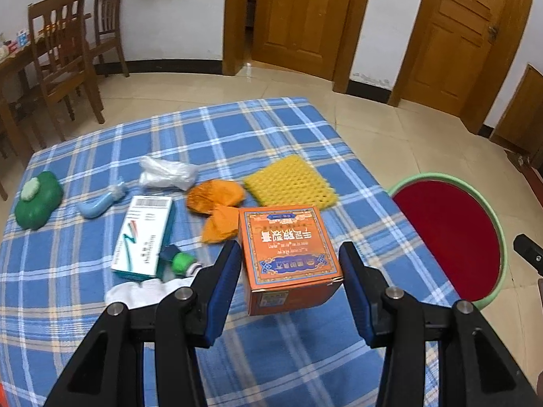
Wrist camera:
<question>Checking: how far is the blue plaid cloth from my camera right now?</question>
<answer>approximately 15.0 cm</answer>
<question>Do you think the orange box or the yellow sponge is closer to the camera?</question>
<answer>the orange box</answer>
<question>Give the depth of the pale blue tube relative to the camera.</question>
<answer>approximately 20.9 cm</answer>
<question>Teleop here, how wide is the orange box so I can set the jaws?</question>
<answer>approximately 4.3 cm</answer>
